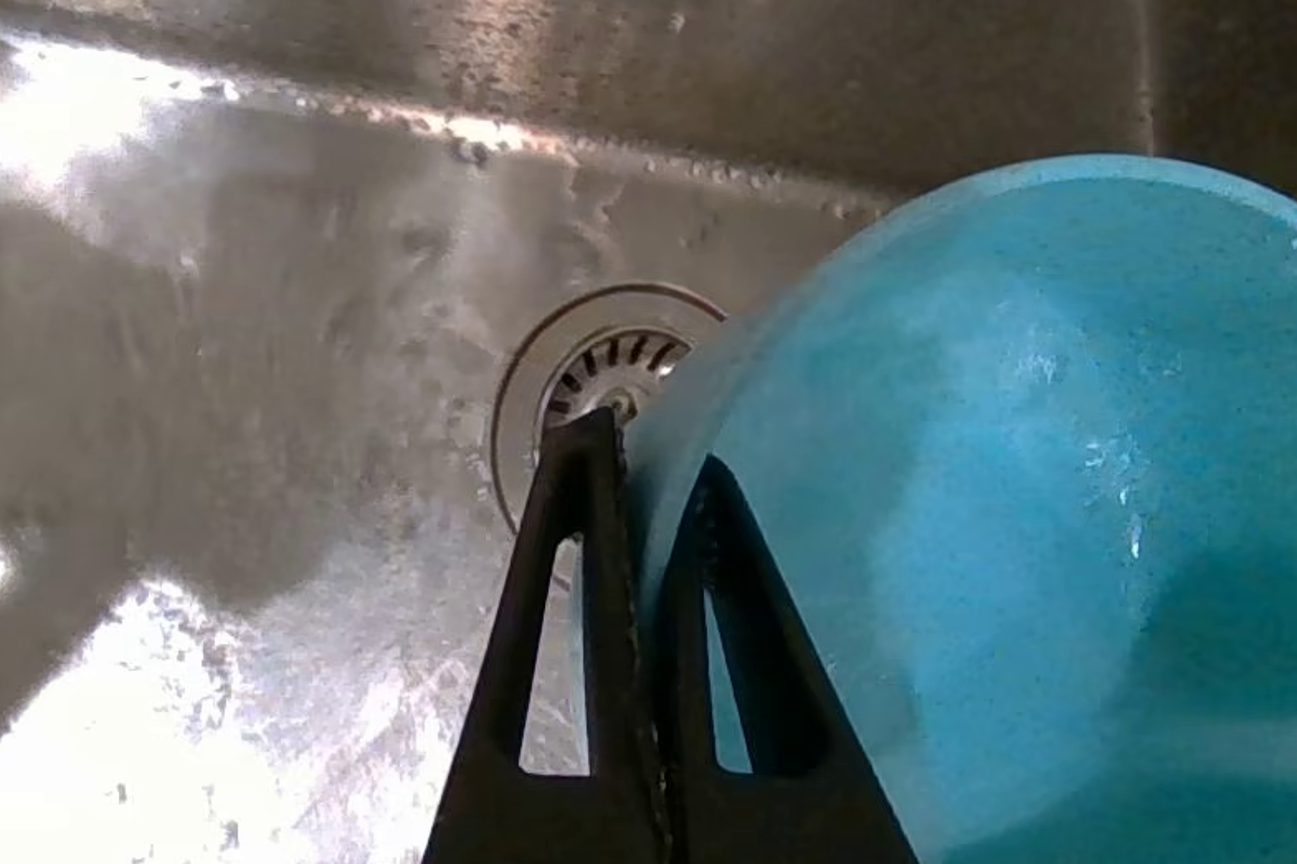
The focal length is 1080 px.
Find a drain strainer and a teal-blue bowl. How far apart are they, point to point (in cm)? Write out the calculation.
Drain strainer: at (595, 360), depth ≈ 39.0 cm
Teal-blue bowl: at (1094, 423), depth ≈ 17.1 cm
Difference in the image plane ≈ 7.5 cm
Depth difference = 39.0 - 17.1 = 21.9 cm
Distance = √(difference in the image plane² + depth difference²) = √(7.5² + 21.9²) = 23.1 cm
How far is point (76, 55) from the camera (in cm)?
32.8
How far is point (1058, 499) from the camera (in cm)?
17.4
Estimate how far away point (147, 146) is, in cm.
33.9
